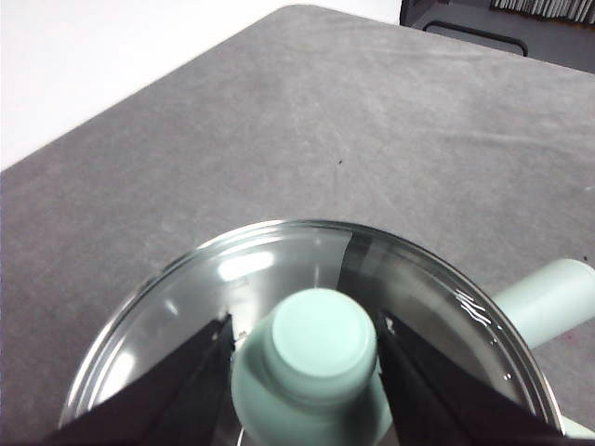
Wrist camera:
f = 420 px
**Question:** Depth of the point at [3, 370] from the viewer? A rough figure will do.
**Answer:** around 292 millimetres

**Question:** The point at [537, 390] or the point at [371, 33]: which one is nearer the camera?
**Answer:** the point at [537, 390]

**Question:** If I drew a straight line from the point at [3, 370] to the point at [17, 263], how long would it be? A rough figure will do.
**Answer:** around 99 millimetres

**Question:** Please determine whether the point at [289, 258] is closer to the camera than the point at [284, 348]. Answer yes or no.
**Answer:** no

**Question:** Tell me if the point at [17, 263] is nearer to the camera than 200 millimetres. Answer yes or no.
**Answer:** no

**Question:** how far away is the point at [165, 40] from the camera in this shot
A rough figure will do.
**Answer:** around 557 millimetres

